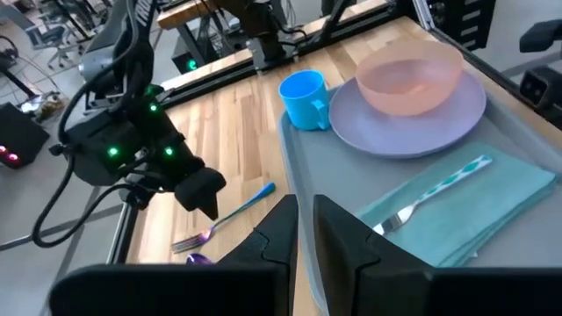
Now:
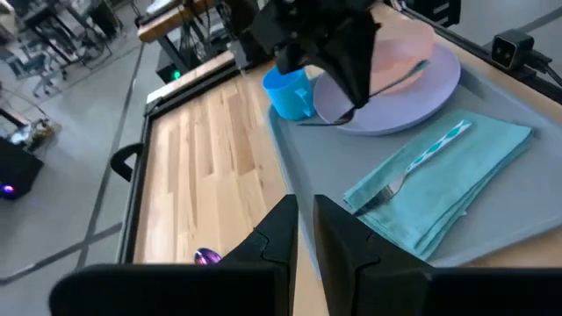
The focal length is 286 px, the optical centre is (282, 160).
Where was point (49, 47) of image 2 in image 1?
[69, 21]
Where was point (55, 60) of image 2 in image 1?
[73, 34]
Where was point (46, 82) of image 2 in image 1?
[61, 54]
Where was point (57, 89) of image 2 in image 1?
[71, 63]
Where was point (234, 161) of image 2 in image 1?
[240, 165]
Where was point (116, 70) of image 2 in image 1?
hidden
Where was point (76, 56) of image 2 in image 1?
[94, 33]
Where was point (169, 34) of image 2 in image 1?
[188, 23]
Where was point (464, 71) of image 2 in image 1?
[490, 103]
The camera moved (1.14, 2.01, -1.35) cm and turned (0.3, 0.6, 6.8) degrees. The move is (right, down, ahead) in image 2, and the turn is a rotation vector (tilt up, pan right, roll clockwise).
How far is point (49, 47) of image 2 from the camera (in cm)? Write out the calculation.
Match in image 1: (69, 21)
Lens distortion: small
With the camera's turn undone = (69, 21) rotated by (-0.3, -0.6, -6.8) degrees = (50, 48)
Shift in x = 50 - 49 = 1 px, too small to triangulate
Estimated depth: about 459.5 cm
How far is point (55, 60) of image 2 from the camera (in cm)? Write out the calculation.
Match in image 1: (73, 34)
Lens distortion: small
With the camera's turn undone = (73, 34) rotated by (-0.3, -0.6, -6.8) degrees = (55, 61)
Shift in y = 61 - 60 = 1 px, too small to triangulate
Estimated depth: about 465.3 cm
